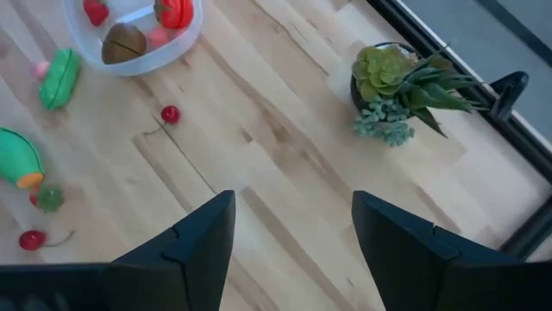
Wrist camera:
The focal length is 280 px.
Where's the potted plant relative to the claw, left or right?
Right
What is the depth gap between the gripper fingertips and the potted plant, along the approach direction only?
Around 232mm
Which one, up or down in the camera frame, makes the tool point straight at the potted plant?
Up
